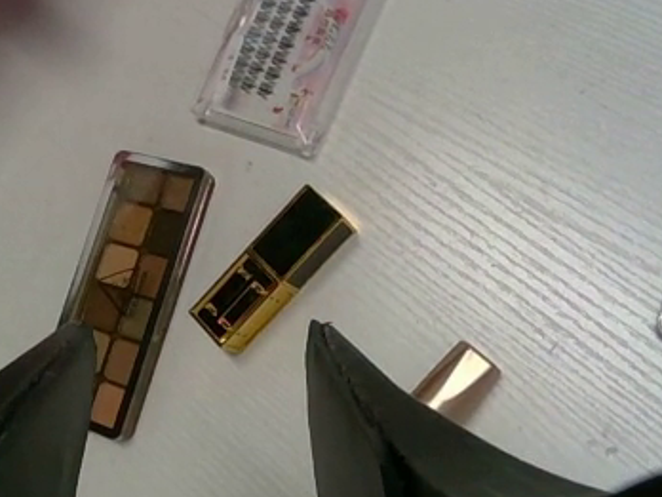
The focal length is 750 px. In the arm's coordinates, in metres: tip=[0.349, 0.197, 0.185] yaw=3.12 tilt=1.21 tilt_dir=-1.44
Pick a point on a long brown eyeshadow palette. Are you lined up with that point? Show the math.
Long brown eyeshadow palette: at (126, 284)
Spot straight below the gripper: (374, 412)
Gap right in the picture ≈ -0.112 m
Gap up in the picture ≈ 0.063 m
Picture right, in the arm's axes = (cos(yaw), sin(yaw)) = (cos(3.12), sin(3.12)) = (-1.000, 0.022)
Picture up, in the arm's axes = (-sin(yaw), cos(yaw)) = (-0.022, -1.000)
Move = gap right * picture right + gap up * picture up = -0.112 * (-1.000, 0.022) + 0.063 * (-0.022, -1.000) = (0.111, -0.065) m
Goal = tip + move = (0.349, 0.197) + (0.111, -0.065) = (0.460, 0.132) m
Length of the move = sqrt(0.111^2 + (-0.065)^2) = 0.129 m
Lined up (within 0.02 m)? 0.129 >= 0.02, so no
